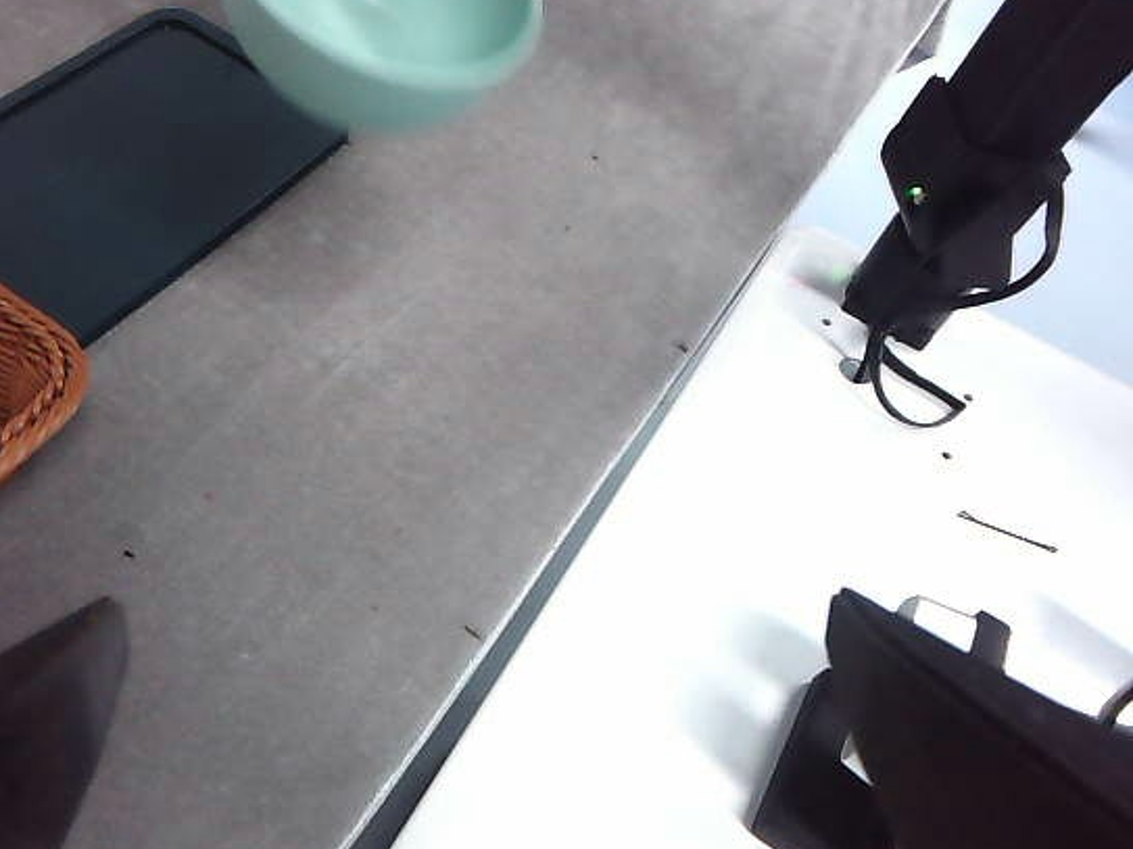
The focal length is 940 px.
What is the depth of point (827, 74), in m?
0.735
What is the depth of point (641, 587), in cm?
45.7
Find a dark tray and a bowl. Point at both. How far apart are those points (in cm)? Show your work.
Dark tray: pixel (101, 180), depth ~ 54.2 cm
Bowl: pixel (374, 23), depth ~ 49.9 cm
Gap in the image plane ~ 17.6 cm
Depth gap = 54.2 - 49.9 = 4.3 cm
Total distance = sqrt(gap in the image plane**2 + depth gap**2) = sqrt(17.6**2 + 4.3**2) = 18.1 cm
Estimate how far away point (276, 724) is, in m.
0.394
